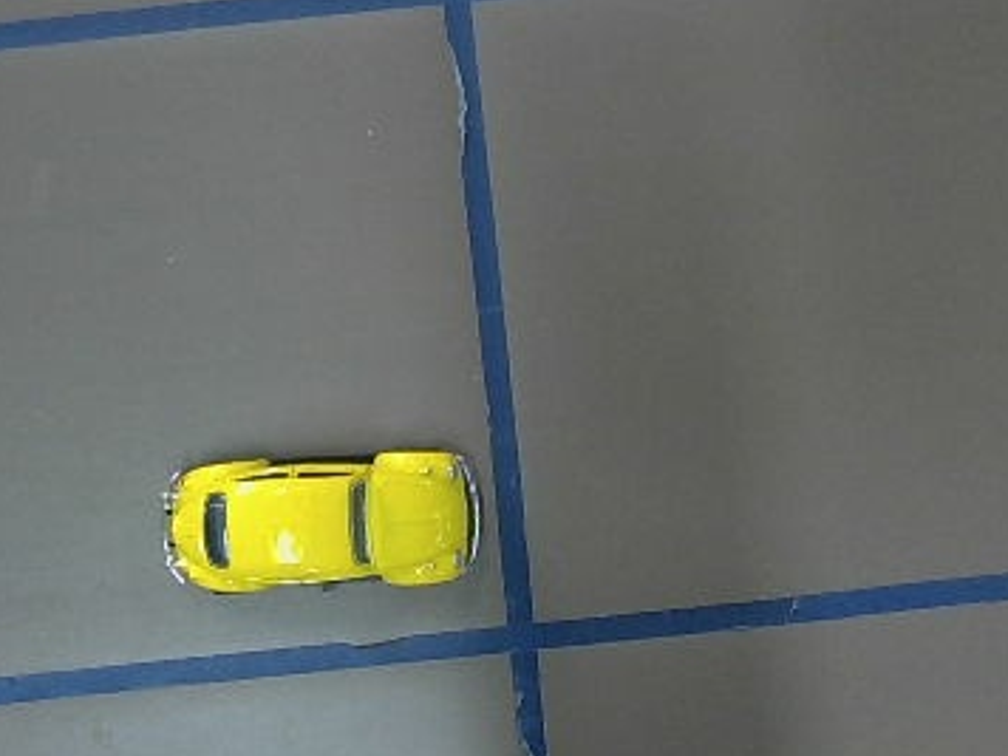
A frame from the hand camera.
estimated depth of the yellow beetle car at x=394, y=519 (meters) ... 0.465
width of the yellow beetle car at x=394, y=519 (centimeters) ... 4.4
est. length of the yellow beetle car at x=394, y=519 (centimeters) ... 11.4
